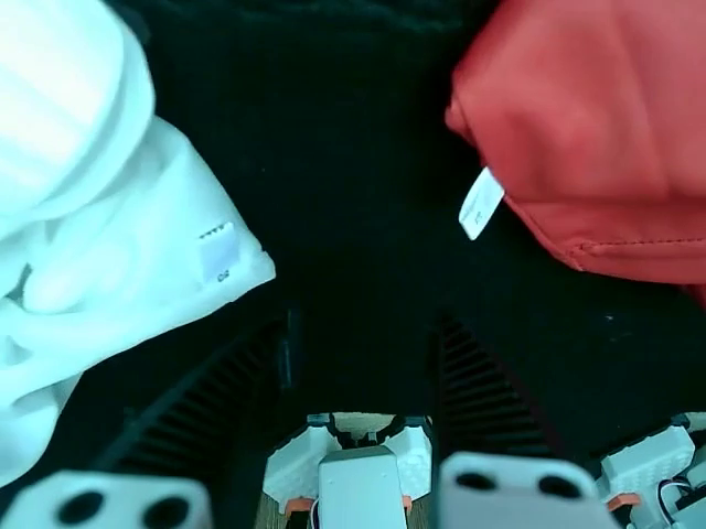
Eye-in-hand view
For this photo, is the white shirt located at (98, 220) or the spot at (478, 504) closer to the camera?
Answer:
The spot at (478, 504) is closest.
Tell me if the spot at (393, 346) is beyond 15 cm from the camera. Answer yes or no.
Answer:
Yes.
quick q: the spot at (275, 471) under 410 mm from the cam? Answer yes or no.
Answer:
Yes.
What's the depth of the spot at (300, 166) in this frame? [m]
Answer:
About 0.159 m.
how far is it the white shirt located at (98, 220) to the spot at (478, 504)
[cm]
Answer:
roughly 10.5 cm
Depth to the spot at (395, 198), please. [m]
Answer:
Its depth is about 0.169 m.
